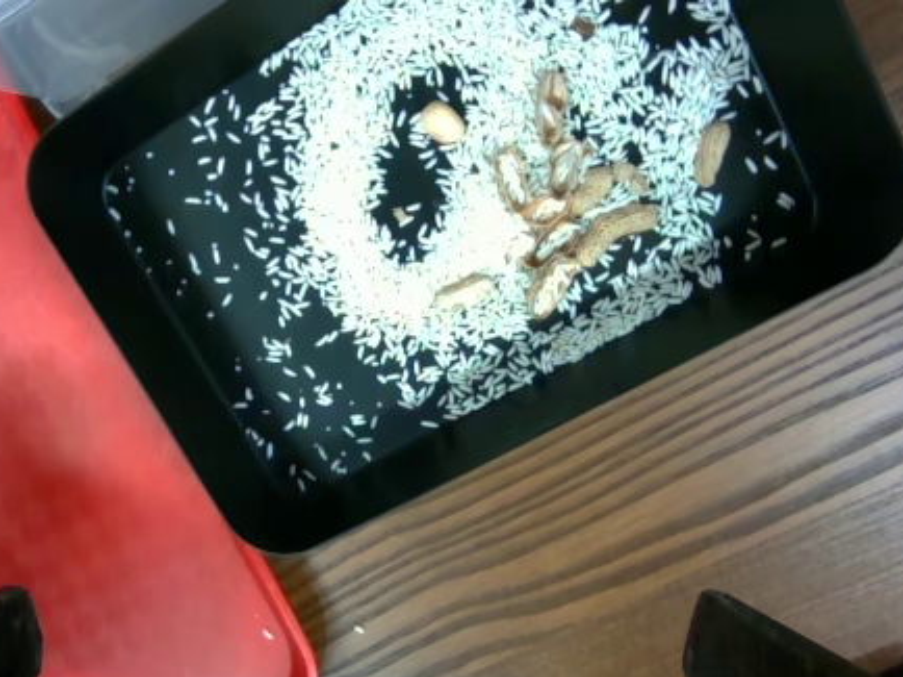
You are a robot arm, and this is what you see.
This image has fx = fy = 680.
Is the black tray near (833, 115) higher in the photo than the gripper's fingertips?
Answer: Yes.
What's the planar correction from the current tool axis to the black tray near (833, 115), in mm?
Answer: Shift 162 millimetres to the right and 56 millimetres up.
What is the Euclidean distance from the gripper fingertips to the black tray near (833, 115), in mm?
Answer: Estimated at 246 millimetres.
